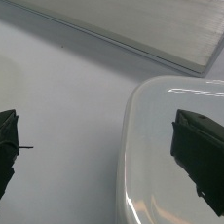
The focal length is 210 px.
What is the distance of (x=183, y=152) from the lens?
0.314 feet

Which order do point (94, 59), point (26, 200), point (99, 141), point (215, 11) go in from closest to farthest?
point (26, 200) → point (99, 141) → point (94, 59) → point (215, 11)

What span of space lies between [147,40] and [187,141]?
0.623 feet

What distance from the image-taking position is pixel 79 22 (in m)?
0.276

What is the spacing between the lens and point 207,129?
0.276 ft

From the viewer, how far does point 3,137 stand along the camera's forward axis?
0.233 ft

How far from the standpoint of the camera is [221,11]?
307 millimetres

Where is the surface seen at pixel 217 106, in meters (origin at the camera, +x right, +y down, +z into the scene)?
(0.101, -0.005, 0.226)

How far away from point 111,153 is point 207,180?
107 mm

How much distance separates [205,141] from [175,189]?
10.2 cm

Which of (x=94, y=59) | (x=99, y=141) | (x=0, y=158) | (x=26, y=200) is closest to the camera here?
(x=0, y=158)

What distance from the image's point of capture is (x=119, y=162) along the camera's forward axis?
17.7 centimetres

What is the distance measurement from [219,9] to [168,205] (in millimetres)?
273

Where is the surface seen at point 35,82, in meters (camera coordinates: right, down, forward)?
(-0.084, -0.033, 0.223)

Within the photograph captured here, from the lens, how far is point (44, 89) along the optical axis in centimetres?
21.8

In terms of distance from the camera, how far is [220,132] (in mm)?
83

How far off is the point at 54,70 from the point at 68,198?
0.464 feet

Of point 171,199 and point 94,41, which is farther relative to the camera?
point 94,41

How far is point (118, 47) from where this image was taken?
26.9 centimetres

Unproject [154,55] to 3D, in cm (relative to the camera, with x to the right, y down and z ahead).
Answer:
(4.7, -6.4, 25.3)

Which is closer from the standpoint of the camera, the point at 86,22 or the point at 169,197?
the point at 169,197

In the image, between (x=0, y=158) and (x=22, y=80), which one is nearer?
(x=0, y=158)
